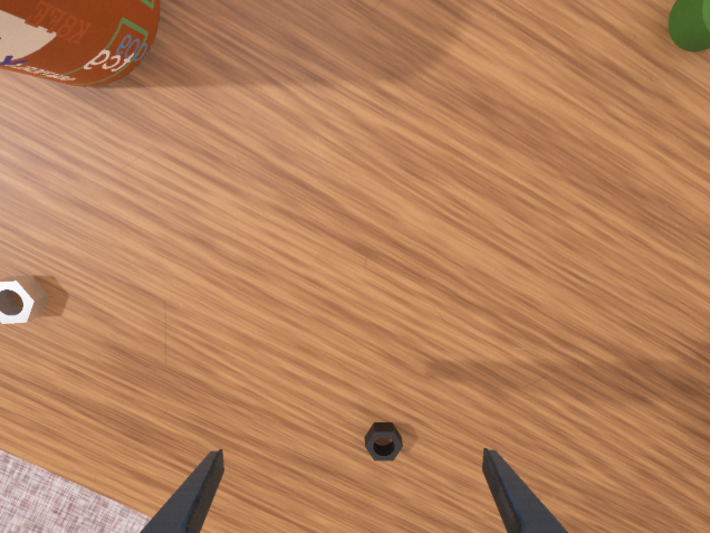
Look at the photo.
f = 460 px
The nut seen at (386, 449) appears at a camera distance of 9 inches.
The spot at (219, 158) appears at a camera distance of 8 inches.
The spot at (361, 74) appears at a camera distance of 8 inches.
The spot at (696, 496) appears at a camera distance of 10 inches.
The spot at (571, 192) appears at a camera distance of 8 inches.
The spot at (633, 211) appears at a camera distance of 8 inches.
